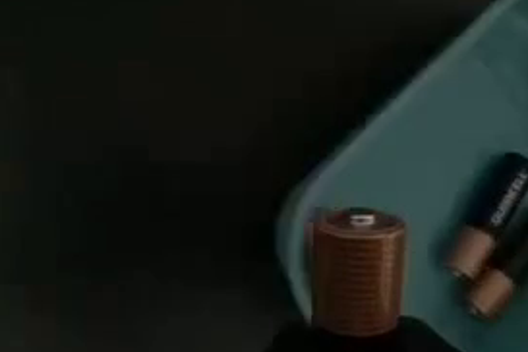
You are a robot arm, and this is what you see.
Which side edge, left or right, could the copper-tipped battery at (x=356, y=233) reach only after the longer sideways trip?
left

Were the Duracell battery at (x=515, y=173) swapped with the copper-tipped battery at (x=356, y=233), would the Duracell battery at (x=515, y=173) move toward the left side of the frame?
yes

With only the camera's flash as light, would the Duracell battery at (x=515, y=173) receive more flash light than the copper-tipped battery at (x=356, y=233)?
no

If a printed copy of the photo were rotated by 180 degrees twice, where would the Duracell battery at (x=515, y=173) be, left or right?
right

